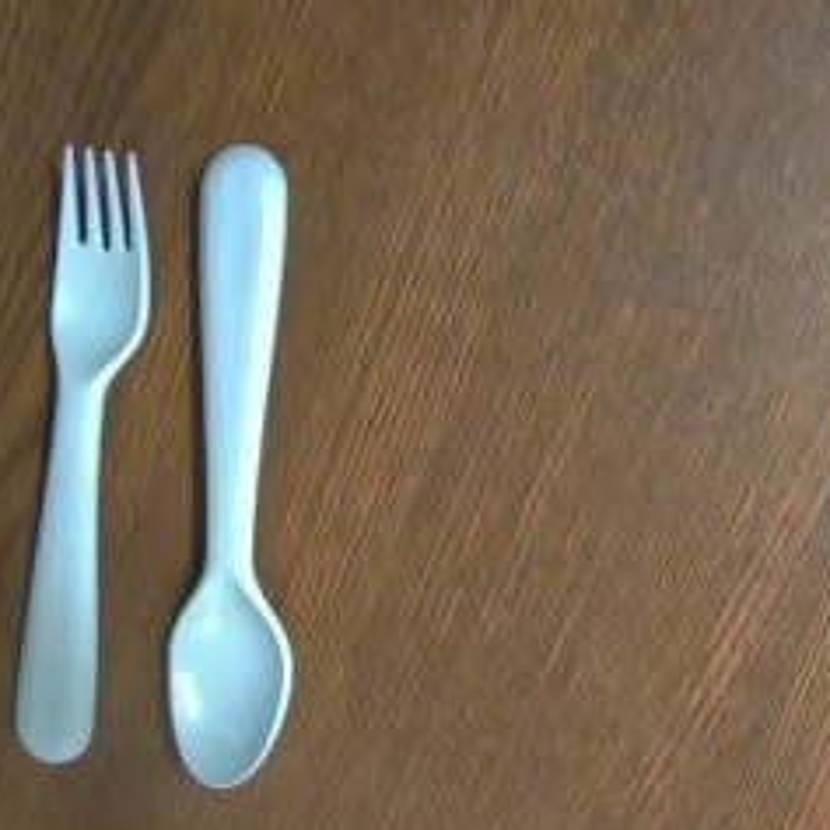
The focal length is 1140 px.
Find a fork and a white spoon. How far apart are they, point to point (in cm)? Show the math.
Fork: pixel (99, 313), depth ~ 28.8 cm
White spoon: pixel (229, 646), depth ~ 29.5 cm
Gap in the image plane ~ 9.1 cm
Depth gap = 29.5 - 28.8 = 0.7 cm
Straight-line distance = sqrt(gap in the image plane**2 + depth gap**2) = sqrt(9.1**2 + 0.7**2) = 9.1 cm
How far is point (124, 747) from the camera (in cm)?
31.2
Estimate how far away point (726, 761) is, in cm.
29.1
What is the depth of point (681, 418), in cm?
27.9
